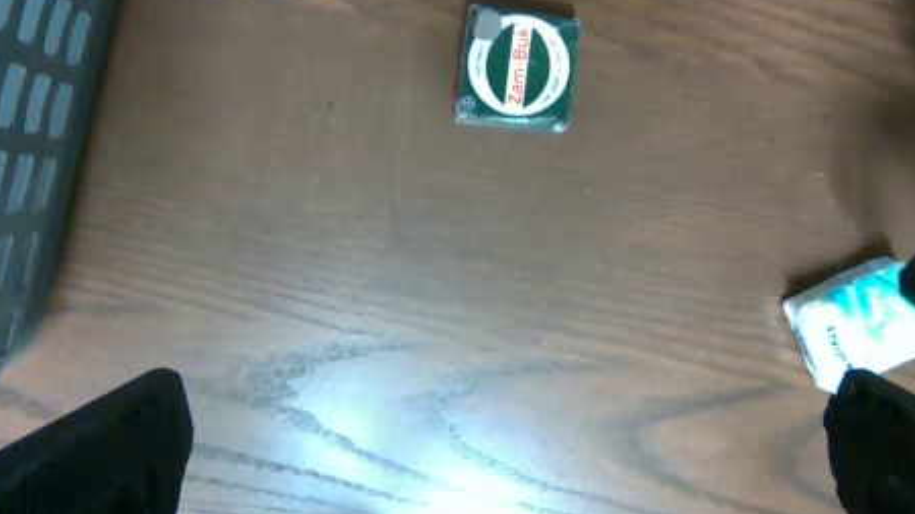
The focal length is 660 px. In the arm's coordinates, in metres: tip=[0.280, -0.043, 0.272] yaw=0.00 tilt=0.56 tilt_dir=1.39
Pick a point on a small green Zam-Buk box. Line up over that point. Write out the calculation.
Small green Zam-Buk box: pixel (523, 43)
Where the gripper would land: (445, 282)
Offset right in the picture ~ 0.040 m
Offset up in the picture ~ 0.132 m
Picture right, in the arm's axes = (cos(yaw), sin(yaw)) = (cos(0.00), sin(0.00)) = (1.000, 0.000)
Picture up, in the arm's axes = (-sin(yaw), cos(yaw)) = (0.000, 1.000)
Move = offset right * picture right + offset up * picture up = 0.040 * (1.000, 0.000) + 0.132 * (0.000, 1.000) = (0.040, 0.132) m
Target = tip + move = (0.280, -0.043) + (0.040, 0.132) = (0.320, 0.089) m
Distance to move = sqrt(0.040**2 + 0.132**2) = 0.138 m
Lined up before moving (within 0.02 m)? 0.138 >= 0.02, so no
